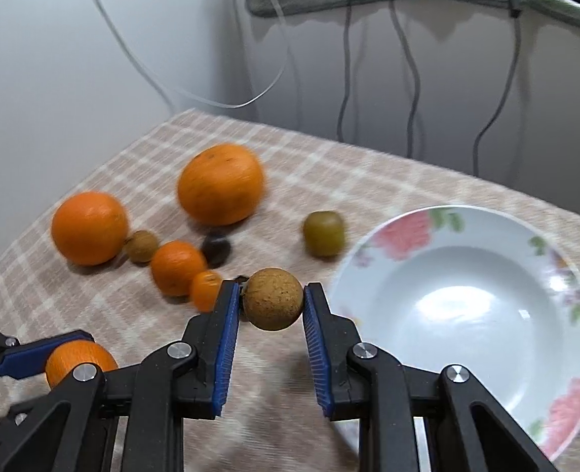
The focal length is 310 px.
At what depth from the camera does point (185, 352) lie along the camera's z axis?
77 millimetres

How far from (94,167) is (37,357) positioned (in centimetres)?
32.7

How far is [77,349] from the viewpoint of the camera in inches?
4.34

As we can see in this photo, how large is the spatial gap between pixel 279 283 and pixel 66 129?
36.8cm

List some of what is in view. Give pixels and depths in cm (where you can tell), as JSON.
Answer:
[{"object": "small brown round fruit", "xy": [272, 305], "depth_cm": 11.0}, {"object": "green fruit", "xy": [324, 233], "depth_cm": 20.8}, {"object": "dark fruit", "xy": [215, 247], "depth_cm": 22.2}, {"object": "small orange fruit", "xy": [207, 290], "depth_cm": 18.7}, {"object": "white flowered plate", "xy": [468, 308], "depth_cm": 17.0}, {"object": "mandarin", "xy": [78, 361]}]

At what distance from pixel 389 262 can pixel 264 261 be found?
0.296 ft

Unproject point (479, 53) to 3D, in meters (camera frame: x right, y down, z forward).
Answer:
(0.255, -0.230, 0.301)

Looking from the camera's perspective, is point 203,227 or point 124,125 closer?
point 203,227

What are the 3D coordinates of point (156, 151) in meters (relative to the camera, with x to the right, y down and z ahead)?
(-0.171, -0.107, 0.363)

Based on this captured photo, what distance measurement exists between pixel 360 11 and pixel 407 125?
19.0 centimetres

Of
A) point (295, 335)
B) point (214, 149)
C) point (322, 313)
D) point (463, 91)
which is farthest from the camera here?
point (463, 91)

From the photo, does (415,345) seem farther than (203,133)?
No

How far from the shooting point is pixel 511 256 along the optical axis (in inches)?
6.78

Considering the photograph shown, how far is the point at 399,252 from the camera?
18.7 cm

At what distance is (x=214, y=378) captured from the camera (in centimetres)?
7.3

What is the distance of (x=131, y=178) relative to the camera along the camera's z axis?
0.329 meters

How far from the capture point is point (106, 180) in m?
0.333

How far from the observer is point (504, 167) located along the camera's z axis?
1.270 feet
